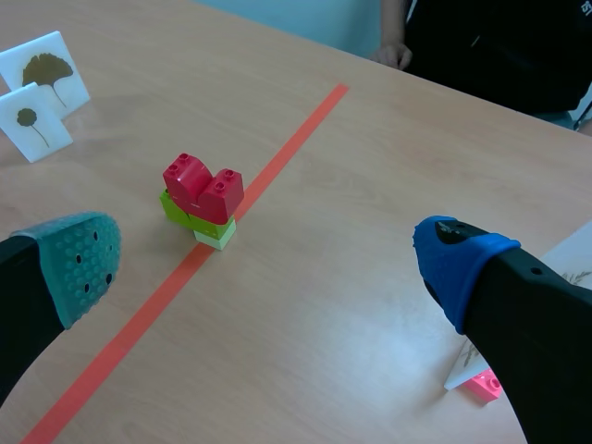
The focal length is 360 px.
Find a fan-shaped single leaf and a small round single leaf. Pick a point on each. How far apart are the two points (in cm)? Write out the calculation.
Fan-shaped single leaf: at (48, 68), depth ≈ 44.9 cm
Small round single leaf: at (26, 117), depth ≈ 41.1 cm
Difference across the image ≈ 7.2 cm
Depth difference = 44.9 - 41.1 = 3.8 cm
Distance = sqrt(difference across the image^2 + depth difference^2) = sqrt(7.2^2 + 3.8^2) = 8.1 cm
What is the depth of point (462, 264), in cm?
9.1
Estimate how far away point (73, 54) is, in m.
0.587
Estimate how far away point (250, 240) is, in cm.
39.9
